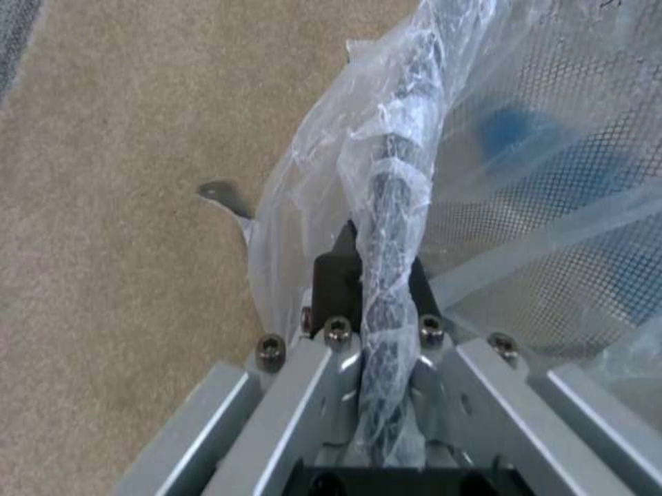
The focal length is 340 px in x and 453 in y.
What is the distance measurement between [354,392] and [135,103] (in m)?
0.40

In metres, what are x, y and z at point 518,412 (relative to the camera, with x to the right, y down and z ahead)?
(0.040, 0.026, 0.071)

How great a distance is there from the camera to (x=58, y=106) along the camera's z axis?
369mm

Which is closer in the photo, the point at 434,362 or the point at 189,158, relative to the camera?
the point at 434,362

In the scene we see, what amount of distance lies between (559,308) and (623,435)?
0.642 feet

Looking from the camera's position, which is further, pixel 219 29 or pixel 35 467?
pixel 219 29

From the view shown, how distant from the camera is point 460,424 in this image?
89mm

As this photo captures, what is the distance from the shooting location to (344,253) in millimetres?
129

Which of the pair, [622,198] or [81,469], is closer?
[622,198]

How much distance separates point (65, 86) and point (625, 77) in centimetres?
50.5

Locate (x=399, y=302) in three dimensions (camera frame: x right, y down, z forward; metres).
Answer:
(0.022, 0.012, 0.103)

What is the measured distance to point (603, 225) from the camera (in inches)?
8.55

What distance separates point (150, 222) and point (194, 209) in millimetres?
48

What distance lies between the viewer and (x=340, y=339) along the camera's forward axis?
100 millimetres

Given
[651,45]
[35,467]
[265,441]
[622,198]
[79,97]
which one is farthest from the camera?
[79,97]

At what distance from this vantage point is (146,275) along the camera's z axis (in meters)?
0.37

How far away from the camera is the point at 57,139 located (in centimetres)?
36.5

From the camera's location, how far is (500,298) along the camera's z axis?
0.26 meters

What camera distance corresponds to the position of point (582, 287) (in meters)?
0.23

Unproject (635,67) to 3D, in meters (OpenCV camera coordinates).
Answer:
(0.168, -0.076, 0.181)

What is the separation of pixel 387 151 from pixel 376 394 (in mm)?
57

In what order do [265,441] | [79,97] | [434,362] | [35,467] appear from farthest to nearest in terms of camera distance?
[79,97] > [35,467] > [434,362] > [265,441]

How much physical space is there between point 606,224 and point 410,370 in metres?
0.20
